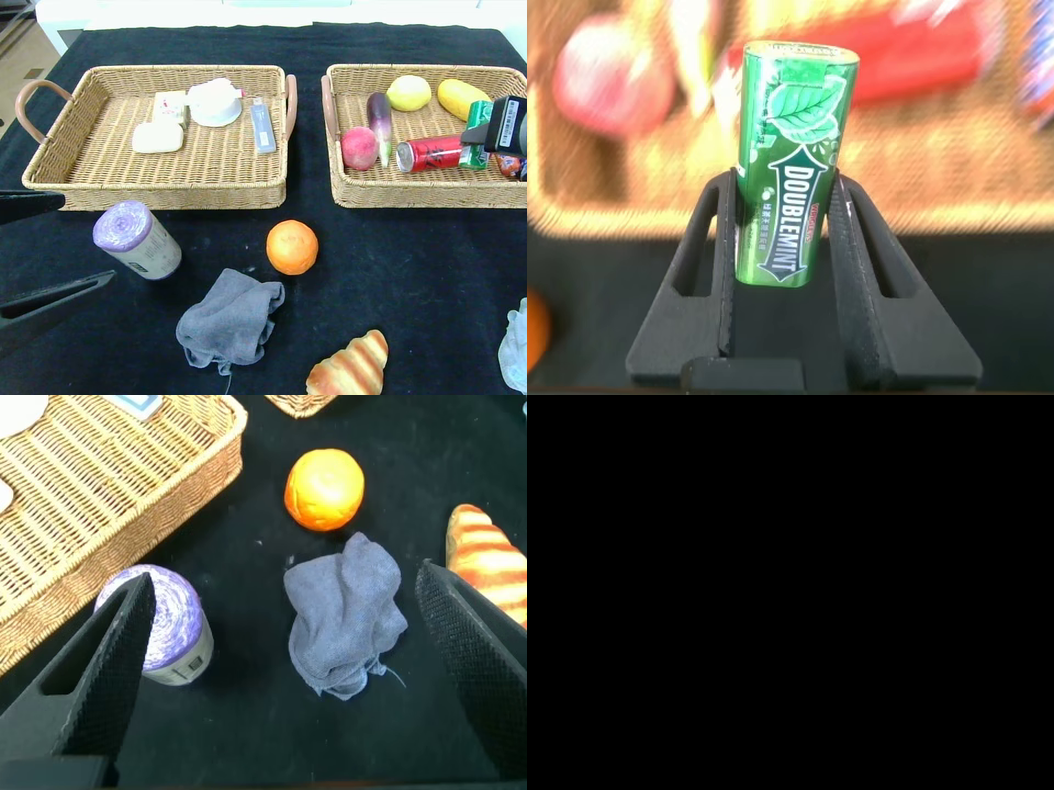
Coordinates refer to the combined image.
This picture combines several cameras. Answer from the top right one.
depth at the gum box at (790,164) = 0.107 m.
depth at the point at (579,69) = 0.194 m.
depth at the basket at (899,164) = 0.256 m.
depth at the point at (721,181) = 0.116 m.
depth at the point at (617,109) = 0.206 m.
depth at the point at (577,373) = 0.269 m.
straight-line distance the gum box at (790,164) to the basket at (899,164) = 0.168 m.
